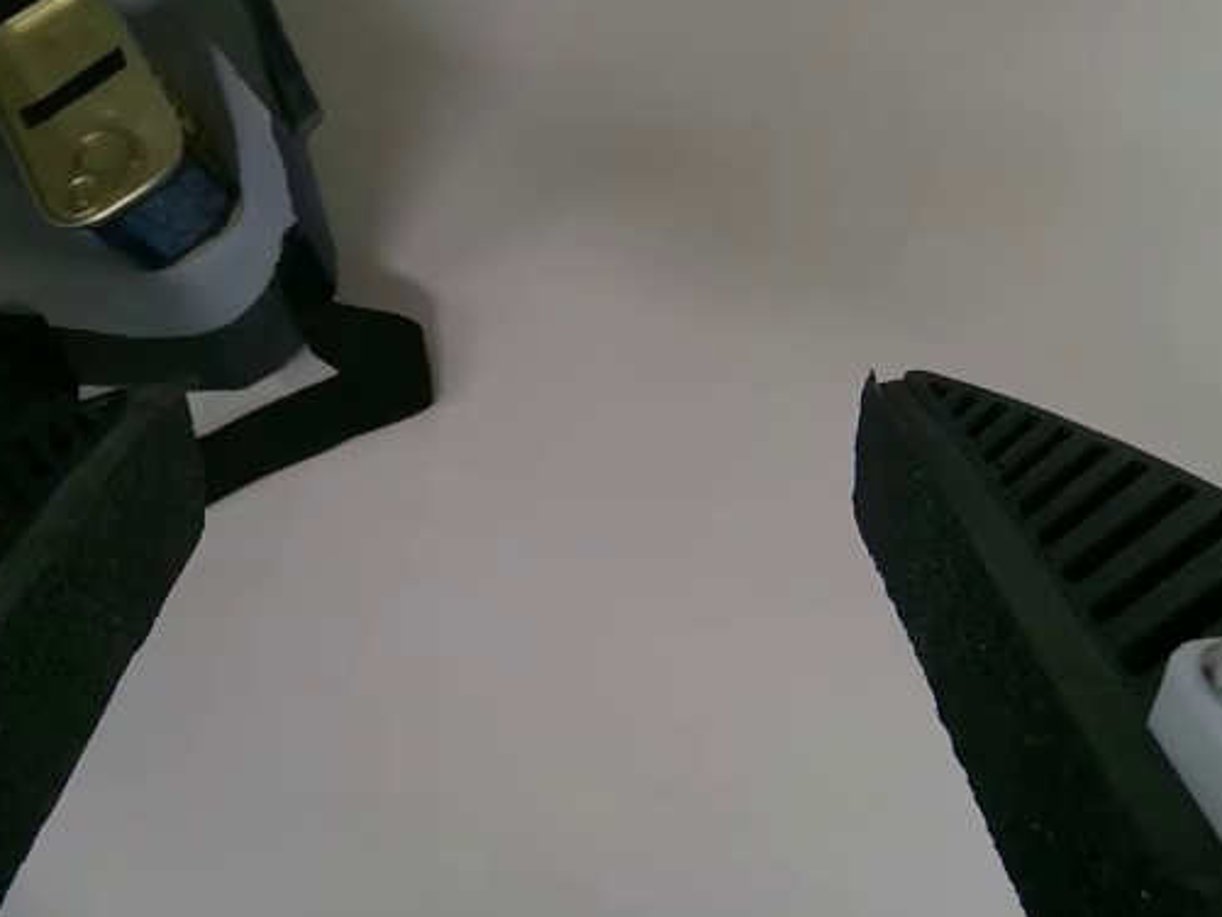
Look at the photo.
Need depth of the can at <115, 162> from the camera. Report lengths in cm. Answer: 32.7 centimeters
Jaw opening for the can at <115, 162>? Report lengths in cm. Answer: 5.8 centimeters
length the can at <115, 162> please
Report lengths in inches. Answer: 4.3 inches
